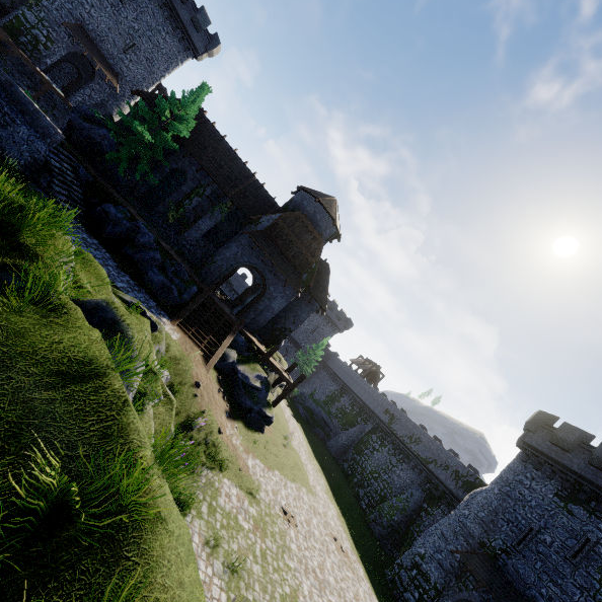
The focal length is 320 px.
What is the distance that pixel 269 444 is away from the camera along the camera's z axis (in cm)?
2233

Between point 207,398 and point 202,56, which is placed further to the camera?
point 202,56

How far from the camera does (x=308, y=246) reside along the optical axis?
25.3 meters

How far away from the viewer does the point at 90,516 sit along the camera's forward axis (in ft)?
11.5

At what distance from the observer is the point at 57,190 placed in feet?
52.4

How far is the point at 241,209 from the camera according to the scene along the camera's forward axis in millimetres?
26424

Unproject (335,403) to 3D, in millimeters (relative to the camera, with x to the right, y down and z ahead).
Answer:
(5738, 16781, 52735)

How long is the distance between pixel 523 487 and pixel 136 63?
170 ft

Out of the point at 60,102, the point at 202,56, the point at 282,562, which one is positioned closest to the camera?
the point at 282,562

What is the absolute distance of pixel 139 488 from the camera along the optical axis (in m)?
3.96

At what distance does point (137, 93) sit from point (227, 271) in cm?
1448

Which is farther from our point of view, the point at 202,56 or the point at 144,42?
the point at 202,56

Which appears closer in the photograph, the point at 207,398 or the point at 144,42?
the point at 207,398

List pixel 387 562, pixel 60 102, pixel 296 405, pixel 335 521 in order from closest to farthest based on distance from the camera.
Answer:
pixel 335 521
pixel 387 562
pixel 60 102
pixel 296 405

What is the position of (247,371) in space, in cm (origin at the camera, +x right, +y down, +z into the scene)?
(-331, 439, 2028)

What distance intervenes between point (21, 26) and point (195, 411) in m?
37.3

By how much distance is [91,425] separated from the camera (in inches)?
161

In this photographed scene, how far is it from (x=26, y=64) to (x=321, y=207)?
2787 centimetres

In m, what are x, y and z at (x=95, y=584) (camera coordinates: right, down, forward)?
(-1.81, 2.50, 2.88)

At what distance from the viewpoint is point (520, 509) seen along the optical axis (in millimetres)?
21461

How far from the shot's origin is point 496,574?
19377 millimetres

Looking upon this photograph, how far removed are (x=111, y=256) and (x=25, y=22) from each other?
28.3 m

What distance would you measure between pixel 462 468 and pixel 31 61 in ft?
178
